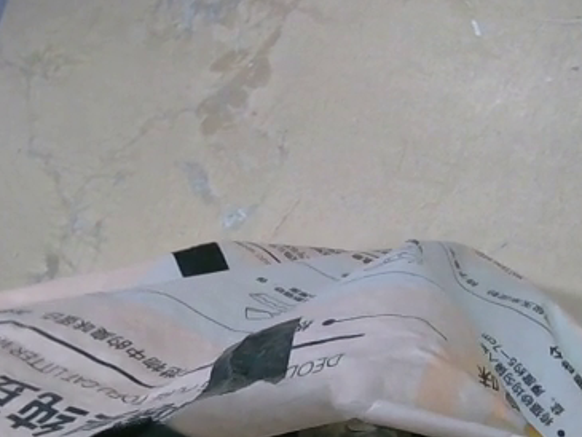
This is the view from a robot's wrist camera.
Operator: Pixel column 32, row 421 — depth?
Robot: 12.0 cm
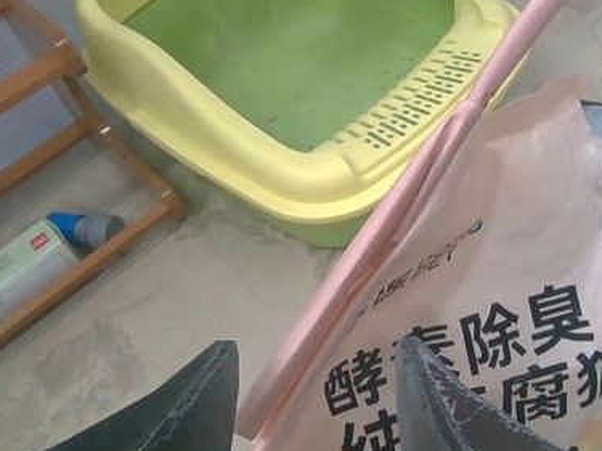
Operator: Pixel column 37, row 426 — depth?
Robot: 47.0 cm
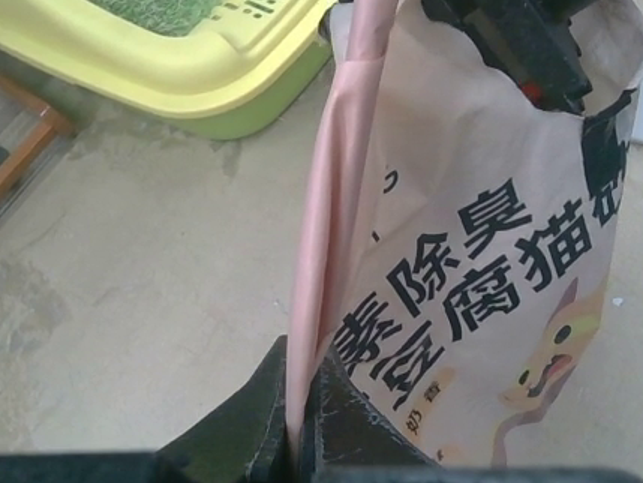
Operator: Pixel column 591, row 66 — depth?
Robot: 17.8 cm
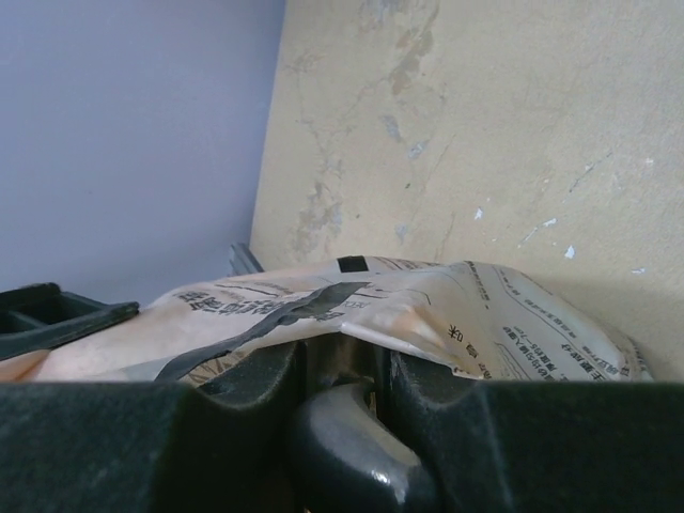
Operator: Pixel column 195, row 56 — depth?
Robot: 54.8 cm
